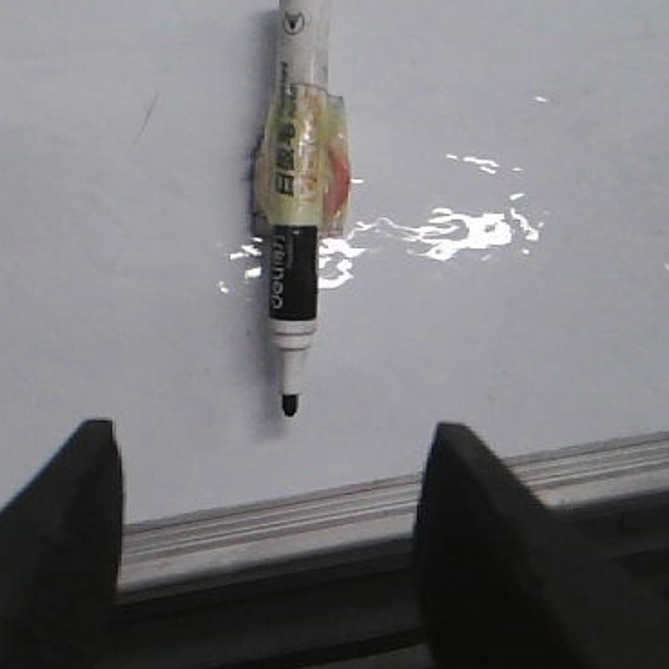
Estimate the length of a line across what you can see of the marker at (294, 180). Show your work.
Actual size ≈ 1.4 cm
Endpoints: (270, 180), (323, 182)
Size in pixels = √((323 − 270)² + (182 − 180)²) = 53 px
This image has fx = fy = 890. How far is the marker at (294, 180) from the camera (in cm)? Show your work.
Depth = focal length × actual size / size in pixels = 890 × 1.4 / 53 = 23.5 cm
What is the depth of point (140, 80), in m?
0.262
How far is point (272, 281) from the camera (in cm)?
24.8
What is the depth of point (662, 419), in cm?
29.2
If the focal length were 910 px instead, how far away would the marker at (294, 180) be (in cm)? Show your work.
Depth = focal length × actual size / size in pixels = 910 × 1.4 / 53 = 24.0 cm
